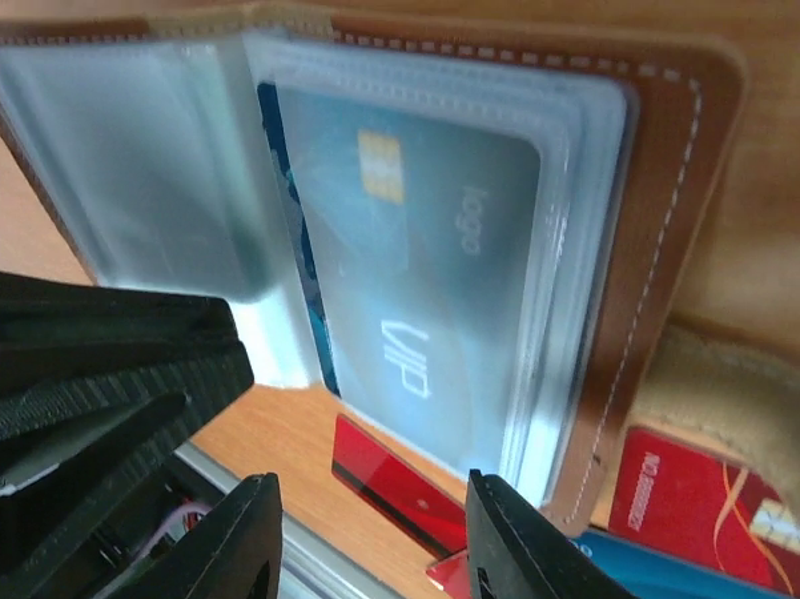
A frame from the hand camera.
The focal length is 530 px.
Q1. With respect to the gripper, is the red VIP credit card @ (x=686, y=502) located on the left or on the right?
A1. Right.

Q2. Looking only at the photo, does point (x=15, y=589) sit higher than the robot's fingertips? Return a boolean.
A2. False.

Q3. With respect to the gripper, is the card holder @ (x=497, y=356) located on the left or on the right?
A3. Right.

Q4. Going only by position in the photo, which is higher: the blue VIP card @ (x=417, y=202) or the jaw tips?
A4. The blue VIP card @ (x=417, y=202).

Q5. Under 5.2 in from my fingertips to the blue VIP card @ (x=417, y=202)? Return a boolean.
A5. True

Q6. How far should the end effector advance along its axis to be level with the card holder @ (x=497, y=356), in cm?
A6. Around 1.2 cm.

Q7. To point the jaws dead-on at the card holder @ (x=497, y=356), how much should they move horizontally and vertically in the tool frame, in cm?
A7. 2.2 cm right; 2.4 cm up.

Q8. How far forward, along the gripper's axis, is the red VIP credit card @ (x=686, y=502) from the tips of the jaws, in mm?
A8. Around 5 mm.

